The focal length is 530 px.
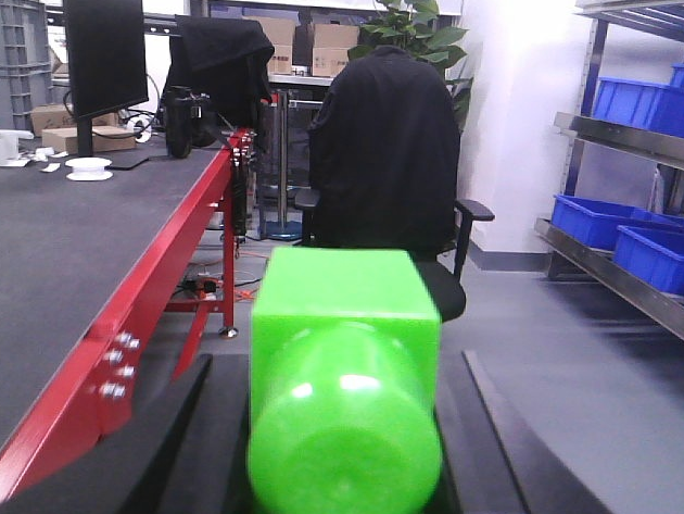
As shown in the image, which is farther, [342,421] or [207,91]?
[207,91]

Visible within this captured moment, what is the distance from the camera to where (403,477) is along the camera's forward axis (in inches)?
3.21

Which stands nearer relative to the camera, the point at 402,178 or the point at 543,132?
the point at 402,178

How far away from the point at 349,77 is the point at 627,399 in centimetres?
154.8

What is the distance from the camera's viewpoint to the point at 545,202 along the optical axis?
292.2 cm

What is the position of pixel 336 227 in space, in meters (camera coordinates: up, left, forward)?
(0.110, 0.022, 2.005)

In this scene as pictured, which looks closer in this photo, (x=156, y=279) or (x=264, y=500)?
(x=264, y=500)

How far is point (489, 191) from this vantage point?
9.543 ft

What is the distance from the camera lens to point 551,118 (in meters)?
2.751

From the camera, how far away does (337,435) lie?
3.16 inches

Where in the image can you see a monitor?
(102,62)

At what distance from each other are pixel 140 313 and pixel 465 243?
1.344 m

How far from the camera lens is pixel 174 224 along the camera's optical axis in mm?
1093

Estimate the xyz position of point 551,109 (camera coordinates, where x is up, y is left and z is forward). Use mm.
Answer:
(750, -1058, 2734)

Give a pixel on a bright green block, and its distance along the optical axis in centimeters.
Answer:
(346, 356), 8.6 centimeters

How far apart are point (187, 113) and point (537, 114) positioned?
1868 millimetres

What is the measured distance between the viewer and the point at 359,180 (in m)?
1.987

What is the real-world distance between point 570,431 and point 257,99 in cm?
173.4

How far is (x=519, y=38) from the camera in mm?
2603
